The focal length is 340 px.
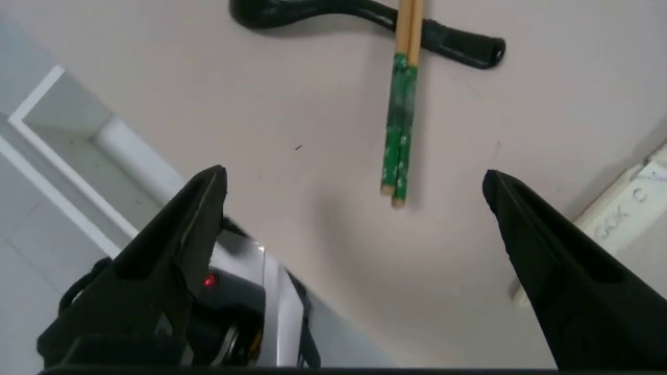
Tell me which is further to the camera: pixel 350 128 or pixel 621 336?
pixel 350 128

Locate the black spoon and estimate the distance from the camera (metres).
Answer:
(465,46), 0.200 metres

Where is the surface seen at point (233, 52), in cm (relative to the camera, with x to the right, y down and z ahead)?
(-6.3, -8.6, 21.9)

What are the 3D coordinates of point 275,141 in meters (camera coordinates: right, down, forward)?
(-0.035, -0.028, 0.215)

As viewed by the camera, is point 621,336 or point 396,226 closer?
point 621,336

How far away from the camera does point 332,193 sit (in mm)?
211

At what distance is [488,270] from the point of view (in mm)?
202

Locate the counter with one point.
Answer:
[208,94]

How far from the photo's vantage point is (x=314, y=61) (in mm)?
214

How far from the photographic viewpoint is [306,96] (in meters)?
0.214

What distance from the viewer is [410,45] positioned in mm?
190

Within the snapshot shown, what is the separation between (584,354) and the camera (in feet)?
0.260

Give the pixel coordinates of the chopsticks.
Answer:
(401, 104)

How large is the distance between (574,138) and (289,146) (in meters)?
0.171

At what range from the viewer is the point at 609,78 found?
20.0 centimetres

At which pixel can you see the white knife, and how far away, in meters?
(631, 198), 0.187 meters

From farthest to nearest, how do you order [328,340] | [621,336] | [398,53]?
[328,340] > [398,53] > [621,336]

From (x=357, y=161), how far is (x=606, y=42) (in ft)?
0.535

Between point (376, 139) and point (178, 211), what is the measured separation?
13.7 cm

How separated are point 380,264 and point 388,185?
6.1cm

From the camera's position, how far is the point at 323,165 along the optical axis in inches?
8.33
